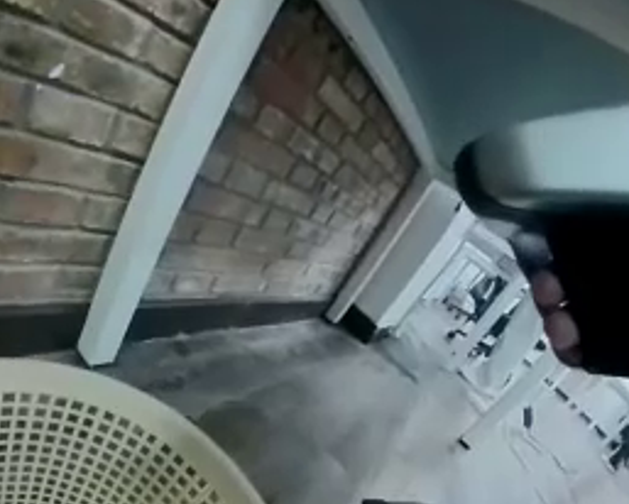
[INFO] point (356,35) z distance from camera (centimeters): 65.4
[INFO] range to point (108,162) (centimeters): 44.5
[INFO] range delta point (424,57) minus point (170,57) (centimeters): 25.5
[INFO] distance from point (170,57) to point (108,162) (centimeters): 16.0
[INFO] point (424,57)–point (346,407) distance (centimeters): 84.3
[INFO] point (490,492) distance from viewpoint (centimeters): 111.8
[INFO] point (346,407) camera range (centimeters): 99.1
[INFO] point (304,177) distance from viewpoint (centimeters): 87.5
